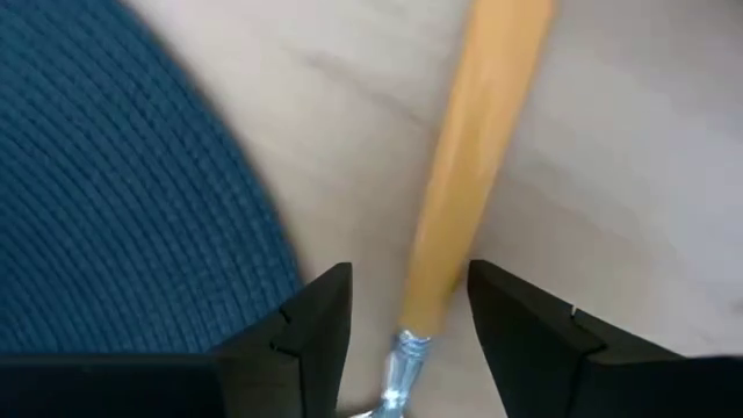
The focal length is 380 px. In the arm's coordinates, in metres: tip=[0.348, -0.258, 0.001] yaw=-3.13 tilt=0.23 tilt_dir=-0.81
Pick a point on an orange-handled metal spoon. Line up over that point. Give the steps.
Orange-handled metal spoon: at (464, 174)
Where the gripper would land: (410, 273)
Gap right in the image ≈ 0.013 m
Gap up in the image ≈ 0.030 m
Image right, in the arm's axes = (cos(yaw), sin(yaw)) = (cos(-3.13), sin(-3.13)) = (-1.000, -0.012)
Image up, in the arm's axes = (-sin(yaw), cos(yaw)) = (0.012, -1.000)
Move = gap right × image right + gap up × image up = 0.013 × (-1.000, -0.012) + 0.030 × (0.012, -1.000) = (-0.013, -0.030) m
New position = tip + move = (0.348, -0.258) + (-0.013, -0.030) = (0.335, -0.288) m
Distance to move = √((-0.013)² + (-0.030)²) = 0.033 m
Lined up already (within 0.02 m)? 0.033 ≥ 0.02, so no
